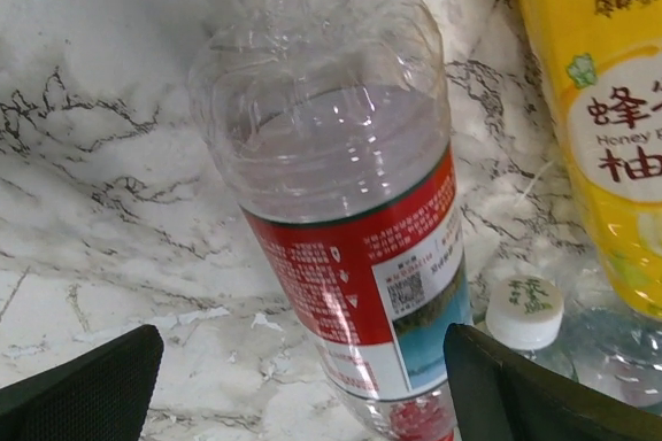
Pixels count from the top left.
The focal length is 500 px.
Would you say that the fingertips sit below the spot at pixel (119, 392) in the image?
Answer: Nope
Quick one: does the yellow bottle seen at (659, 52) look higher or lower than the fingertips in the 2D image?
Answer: Higher
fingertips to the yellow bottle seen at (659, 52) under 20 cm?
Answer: Yep
